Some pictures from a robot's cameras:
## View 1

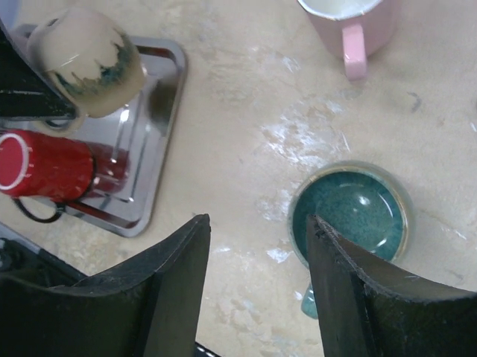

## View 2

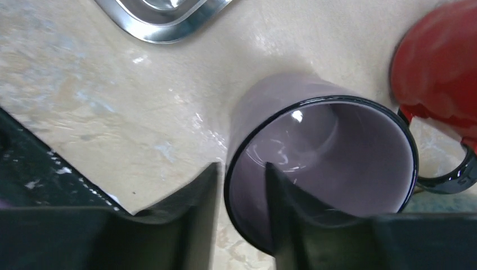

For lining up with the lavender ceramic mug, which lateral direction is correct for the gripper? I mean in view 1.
Right.

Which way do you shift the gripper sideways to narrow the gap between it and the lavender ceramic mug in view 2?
Right.

